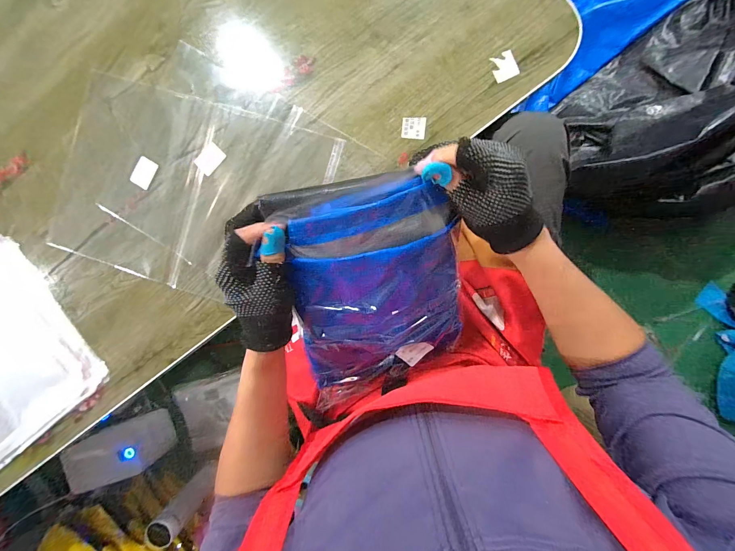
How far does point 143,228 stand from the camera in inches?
17.48

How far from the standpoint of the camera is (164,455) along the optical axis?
896 mm

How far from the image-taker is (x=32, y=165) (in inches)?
17.78

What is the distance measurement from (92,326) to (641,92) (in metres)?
1.131

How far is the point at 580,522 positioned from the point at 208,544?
323mm

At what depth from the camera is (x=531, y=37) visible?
39.8cm

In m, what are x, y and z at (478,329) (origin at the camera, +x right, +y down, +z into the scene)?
(0.155, 0.075, 0.438)

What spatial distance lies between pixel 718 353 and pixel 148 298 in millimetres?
1284

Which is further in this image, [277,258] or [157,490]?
[157,490]

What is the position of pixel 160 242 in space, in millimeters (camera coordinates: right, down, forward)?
(-294, -47, 446)

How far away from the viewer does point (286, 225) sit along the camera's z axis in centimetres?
27.6

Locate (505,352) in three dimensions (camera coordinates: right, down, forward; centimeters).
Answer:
(19.0, 10.6, 43.1)

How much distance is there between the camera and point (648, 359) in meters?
0.307

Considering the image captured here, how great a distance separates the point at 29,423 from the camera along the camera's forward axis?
452 mm

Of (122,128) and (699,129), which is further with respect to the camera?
(699,129)

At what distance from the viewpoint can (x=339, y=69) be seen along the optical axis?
42.1 cm

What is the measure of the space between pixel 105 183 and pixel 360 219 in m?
0.412

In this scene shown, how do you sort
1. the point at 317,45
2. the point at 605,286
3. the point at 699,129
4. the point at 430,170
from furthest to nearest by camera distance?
the point at 605,286 > the point at 699,129 > the point at 317,45 > the point at 430,170

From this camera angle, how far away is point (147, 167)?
0.442 m

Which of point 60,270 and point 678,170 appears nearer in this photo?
point 60,270

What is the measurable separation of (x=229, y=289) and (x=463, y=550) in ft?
0.825

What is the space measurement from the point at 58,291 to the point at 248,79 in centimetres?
41.1

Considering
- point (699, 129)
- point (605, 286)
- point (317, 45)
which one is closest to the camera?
point (317, 45)
